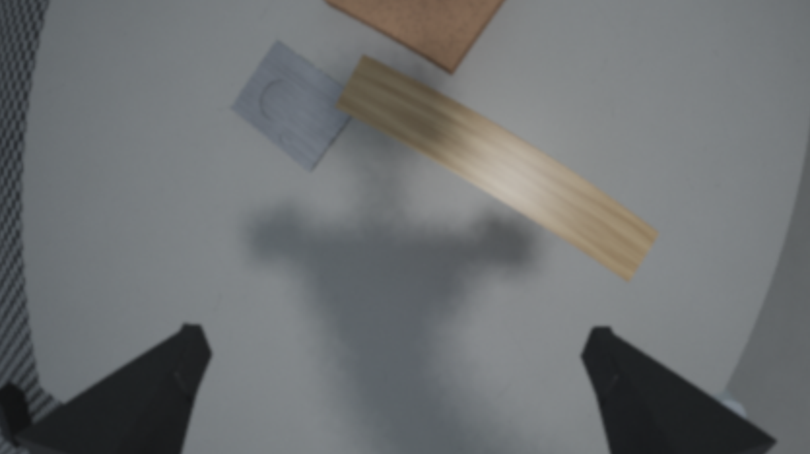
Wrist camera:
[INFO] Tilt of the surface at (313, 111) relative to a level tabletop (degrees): 0
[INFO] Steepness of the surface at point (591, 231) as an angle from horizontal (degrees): 0
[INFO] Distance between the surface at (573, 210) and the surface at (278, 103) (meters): 0.277
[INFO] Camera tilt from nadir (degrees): 12
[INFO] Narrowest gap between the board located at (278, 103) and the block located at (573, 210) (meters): 0.025
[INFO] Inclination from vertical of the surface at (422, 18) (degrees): 90
